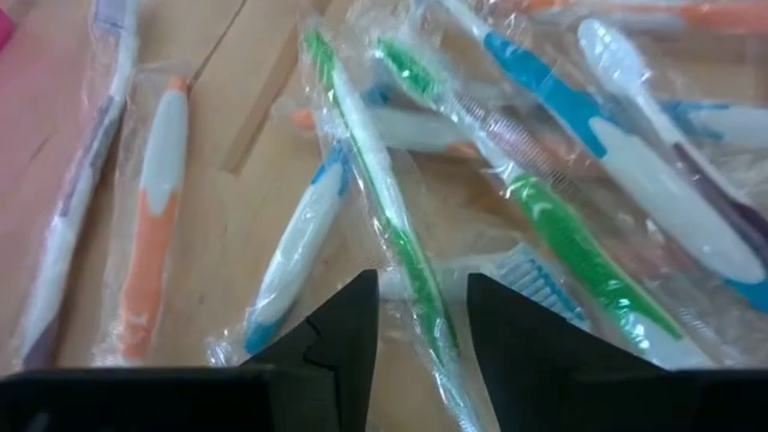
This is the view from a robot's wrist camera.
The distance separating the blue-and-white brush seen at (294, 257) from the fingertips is 5 cm.
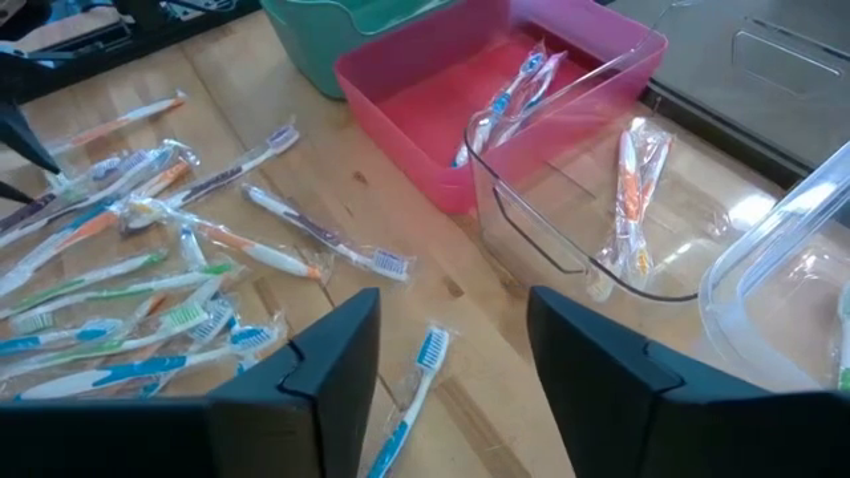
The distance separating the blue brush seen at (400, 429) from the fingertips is 19 cm.
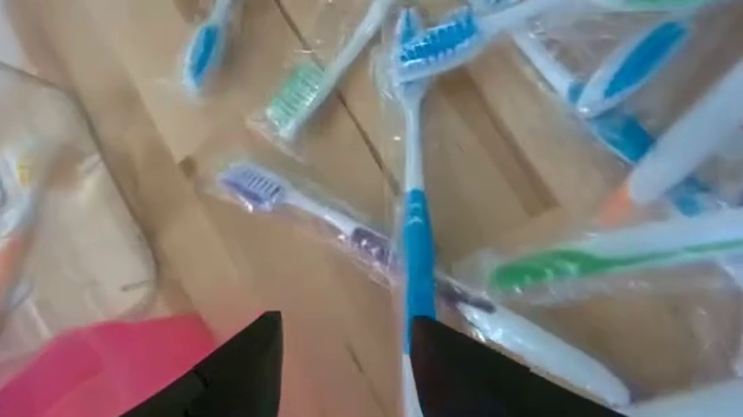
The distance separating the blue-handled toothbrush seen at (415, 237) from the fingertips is 7 cm.
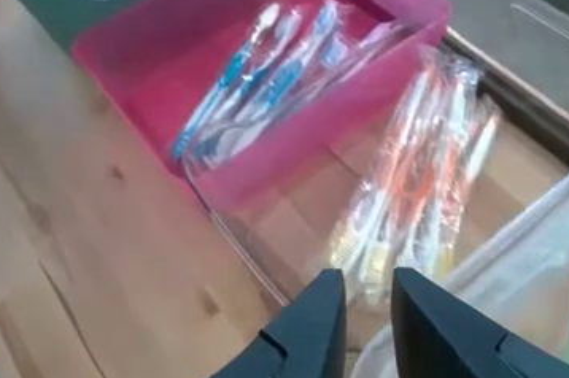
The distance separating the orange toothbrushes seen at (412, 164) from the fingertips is 26 cm.
